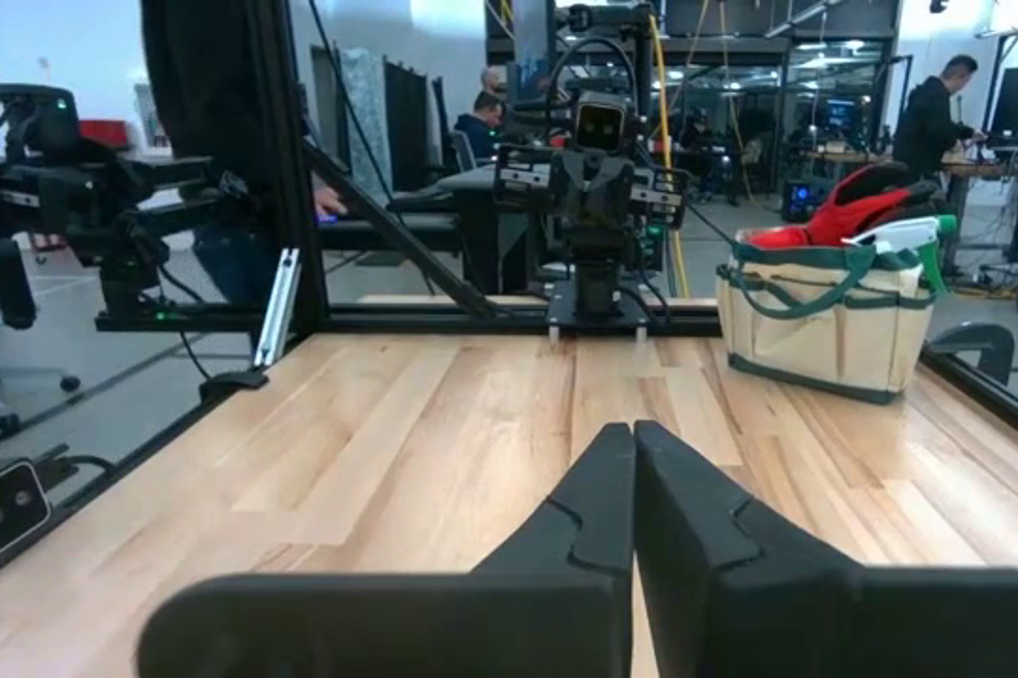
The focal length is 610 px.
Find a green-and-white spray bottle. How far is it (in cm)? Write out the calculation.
Pixel: (911, 234)
Endpoints: (845, 239), (936, 253)
Apparent size = √((936 − 845)² + (253 − 239)²) = 92 px
Actual size ≈ 8.1 cm
Distance from the camera = focal length × actual size ÷ apparent size = 610 × 8.1 ÷ 92 = 53.7 cm
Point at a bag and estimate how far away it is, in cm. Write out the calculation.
Pixel: (824, 307)
Endpoints: (718, 302), (925, 332)
Apparent size = √((925 − 718)² + (332 − 302)²) = 209 px
Actual size ≈ 19.5 cm
Distance from the camera = focal length × actual size ÷ apparent size = 610 × 19.5 ÷ 209 = 56.9 cm
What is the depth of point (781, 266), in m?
0.586
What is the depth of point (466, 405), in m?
0.572
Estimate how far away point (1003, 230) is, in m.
4.865
